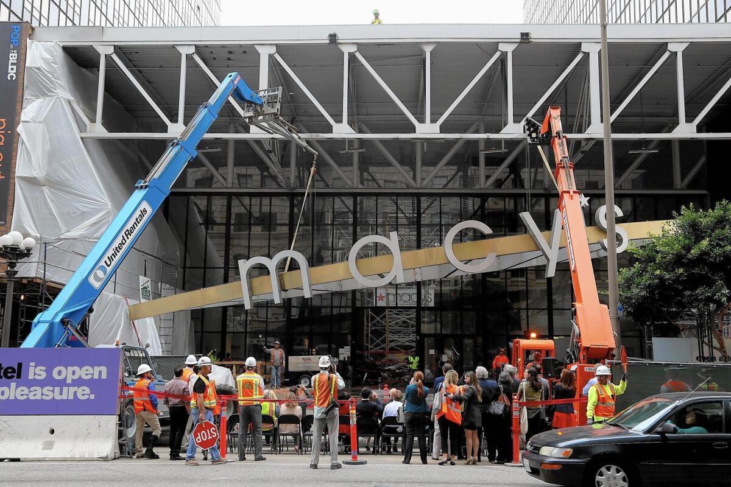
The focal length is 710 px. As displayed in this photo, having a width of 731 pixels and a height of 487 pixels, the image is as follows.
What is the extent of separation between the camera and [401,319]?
3328 centimetres

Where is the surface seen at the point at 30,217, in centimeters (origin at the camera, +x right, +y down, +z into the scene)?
(-1068, -83, 2258)

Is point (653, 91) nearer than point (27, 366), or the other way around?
point (27, 366)

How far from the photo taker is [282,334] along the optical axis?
33.1m

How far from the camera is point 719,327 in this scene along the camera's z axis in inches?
826

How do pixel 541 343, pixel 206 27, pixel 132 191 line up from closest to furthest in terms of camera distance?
pixel 541 343
pixel 206 27
pixel 132 191

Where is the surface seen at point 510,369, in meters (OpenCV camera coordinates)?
(2.86, 2.48, 13.95)

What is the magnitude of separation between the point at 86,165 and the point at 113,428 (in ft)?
45.6

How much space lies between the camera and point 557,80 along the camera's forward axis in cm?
2534

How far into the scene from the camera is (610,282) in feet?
54.1

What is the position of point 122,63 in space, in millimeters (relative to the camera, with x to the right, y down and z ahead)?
(-8859, -6575, 25766)

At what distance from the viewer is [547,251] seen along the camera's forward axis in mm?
21328

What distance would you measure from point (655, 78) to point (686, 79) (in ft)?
4.03

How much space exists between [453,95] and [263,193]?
33.6ft

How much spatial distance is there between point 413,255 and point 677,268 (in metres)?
7.75

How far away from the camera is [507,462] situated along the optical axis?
1281 centimetres

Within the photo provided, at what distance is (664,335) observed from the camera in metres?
30.5

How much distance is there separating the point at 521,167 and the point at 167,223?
17095 mm

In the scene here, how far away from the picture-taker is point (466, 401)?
41.1 feet

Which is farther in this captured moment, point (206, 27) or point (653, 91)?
point (653, 91)

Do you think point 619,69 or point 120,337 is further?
point 619,69

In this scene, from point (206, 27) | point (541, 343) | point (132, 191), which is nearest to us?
point (541, 343)

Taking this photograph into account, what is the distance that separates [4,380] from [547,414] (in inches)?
405
